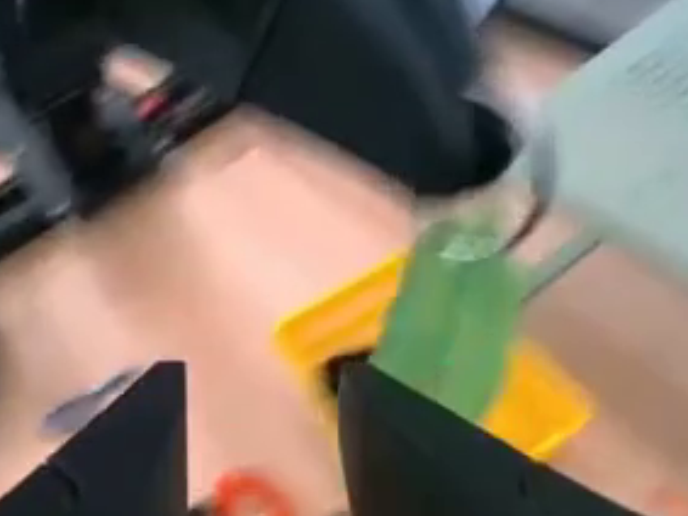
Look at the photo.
What's the distance from my viewpoint to the surface at 249,259? (in meters) Use a full sentence. Relative to the camera, the surface at 249,259 sits at a depth of 0.605 m.
What distance is the surface at 565,27 from the camera at? (in meters) Use a full sentence. The surface at 565,27 lies at roughly 0.706 m from the camera.
distance from camera to the surface at 657,285? (in meters) Use a full sentence. Measured from the camera, the surface at 657,285 is 0.539 m away.
The surface at 249,259 is how far from the surface at 329,327? (in meters) Use a full sentence. The surface at 249,259 lies at a distance from the surface at 329,327 of about 0.125 m.
From where this photo was taken, how far away is the surface at 329,327? (in meters) Use a full sentence. Relative to the camera, the surface at 329,327 sits at a depth of 0.506 m.
Given the surface at 679,359 and the surface at 266,32, return the one closer to the camera. Use a full sentence. Of the surface at 679,359 and the surface at 266,32, the lower depth value goes to the surface at 266,32.
